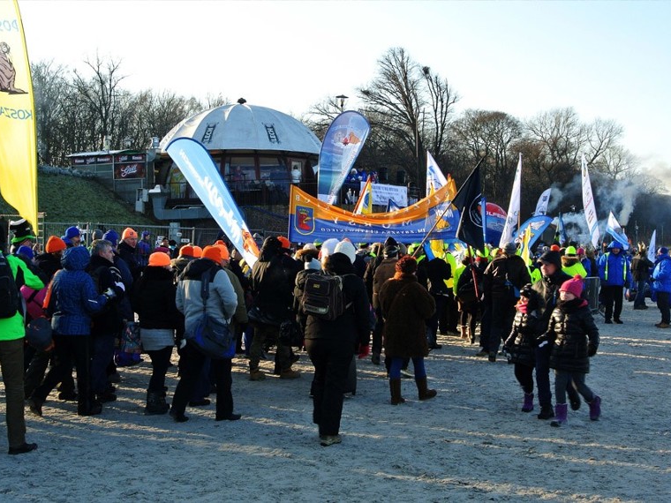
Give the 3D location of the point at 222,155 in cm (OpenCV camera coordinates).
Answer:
(-630, -537, 4229)

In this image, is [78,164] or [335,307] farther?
[78,164]

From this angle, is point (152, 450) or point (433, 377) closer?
point (152, 450)

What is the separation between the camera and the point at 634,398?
353 inches

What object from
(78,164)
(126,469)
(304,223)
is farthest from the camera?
(78,164)

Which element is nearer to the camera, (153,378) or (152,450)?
(152,450)

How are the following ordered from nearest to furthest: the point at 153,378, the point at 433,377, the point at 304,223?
the point at 153,378
the point at 433,377
the point at 304,223

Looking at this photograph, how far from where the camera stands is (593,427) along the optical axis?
24.7 ft

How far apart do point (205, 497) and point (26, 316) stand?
3889 mm

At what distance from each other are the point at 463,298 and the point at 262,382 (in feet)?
15.6

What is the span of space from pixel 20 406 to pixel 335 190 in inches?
405

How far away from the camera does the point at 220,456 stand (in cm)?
637

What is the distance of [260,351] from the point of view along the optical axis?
9.85m

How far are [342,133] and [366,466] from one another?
35.6 feet

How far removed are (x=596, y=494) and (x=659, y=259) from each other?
41.6 ft

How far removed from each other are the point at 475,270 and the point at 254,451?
6844mm

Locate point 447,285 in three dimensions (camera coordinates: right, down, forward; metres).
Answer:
(2.01, 0.61, 13.56)

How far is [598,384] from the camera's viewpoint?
32.2 feet

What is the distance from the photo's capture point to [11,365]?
20.8ft

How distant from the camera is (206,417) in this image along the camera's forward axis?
7789mm

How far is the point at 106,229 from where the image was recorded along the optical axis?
87.4 feet

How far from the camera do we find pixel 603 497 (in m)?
5.43

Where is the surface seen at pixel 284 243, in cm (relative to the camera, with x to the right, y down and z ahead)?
(-79, -13, 1177)
